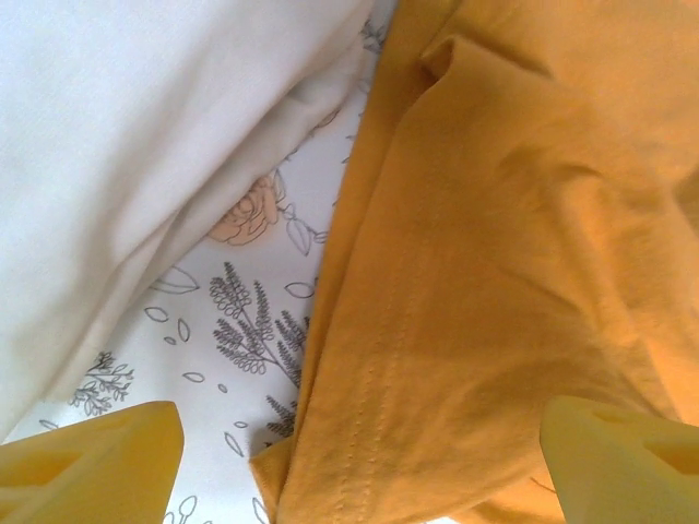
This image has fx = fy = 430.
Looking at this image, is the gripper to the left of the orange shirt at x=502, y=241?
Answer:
yes
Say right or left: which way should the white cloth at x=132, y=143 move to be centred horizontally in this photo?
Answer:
right
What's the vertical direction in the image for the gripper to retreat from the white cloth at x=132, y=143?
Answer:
down
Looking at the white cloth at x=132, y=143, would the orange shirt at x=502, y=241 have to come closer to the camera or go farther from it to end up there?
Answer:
closer
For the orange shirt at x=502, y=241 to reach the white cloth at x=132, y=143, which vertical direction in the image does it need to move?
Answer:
up
